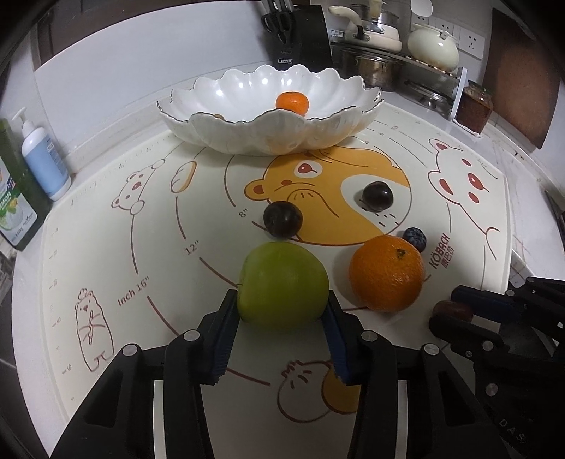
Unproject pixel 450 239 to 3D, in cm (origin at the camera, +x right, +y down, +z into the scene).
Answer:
(15.7, 0.0, 15.4)

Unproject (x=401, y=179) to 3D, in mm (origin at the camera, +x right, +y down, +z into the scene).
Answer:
(133, -66, 204)

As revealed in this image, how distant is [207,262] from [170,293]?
0.035 meters

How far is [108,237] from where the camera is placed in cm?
16.5

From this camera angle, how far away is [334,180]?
0.653 feet

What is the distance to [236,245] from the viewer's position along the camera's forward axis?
0.157 m

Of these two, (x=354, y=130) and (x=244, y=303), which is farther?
(x=354, y=130)

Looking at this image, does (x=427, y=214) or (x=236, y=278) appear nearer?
(x=236, y=278)

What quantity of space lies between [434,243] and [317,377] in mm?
143

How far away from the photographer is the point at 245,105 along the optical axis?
30.6 centimetres

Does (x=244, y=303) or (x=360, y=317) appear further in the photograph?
(x=360, y=317)

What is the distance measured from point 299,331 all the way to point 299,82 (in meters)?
0.382

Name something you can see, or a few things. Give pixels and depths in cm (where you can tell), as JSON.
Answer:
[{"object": "small tangerine", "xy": [292, 102], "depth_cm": 24.7}, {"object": "green apple", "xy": [283, 284], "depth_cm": 8.9}, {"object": "jar", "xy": [477, 108]}, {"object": "white scalloped bowl", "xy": [247, 131], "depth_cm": 15.7}, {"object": "pump bottle", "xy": [42, 159]}, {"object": "knife block", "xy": [300, 39]}]

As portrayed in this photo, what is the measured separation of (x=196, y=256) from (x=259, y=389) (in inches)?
3.95

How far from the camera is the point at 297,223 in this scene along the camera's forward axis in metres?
0.150

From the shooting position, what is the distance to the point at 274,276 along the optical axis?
9.0 cm

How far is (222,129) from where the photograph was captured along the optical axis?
0.512 feet

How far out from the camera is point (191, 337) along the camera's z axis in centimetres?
7.4
